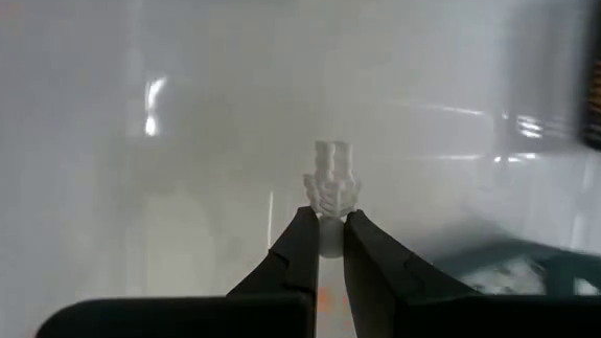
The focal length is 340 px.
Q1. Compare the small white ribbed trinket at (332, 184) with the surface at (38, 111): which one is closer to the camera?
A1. The small white ribbed trinket at (332, 184).

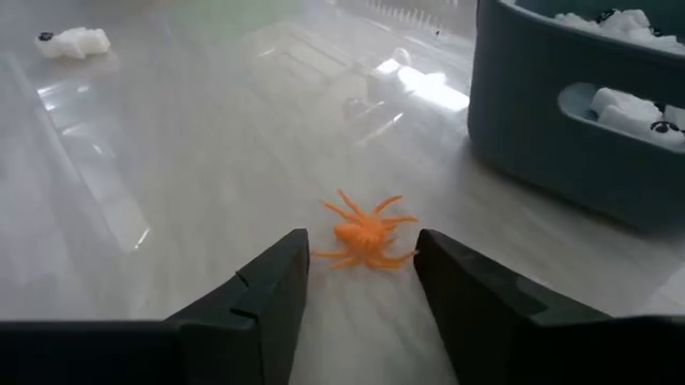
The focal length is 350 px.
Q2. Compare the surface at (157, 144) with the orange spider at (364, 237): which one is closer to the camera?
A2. The orange spider at (364, 237).

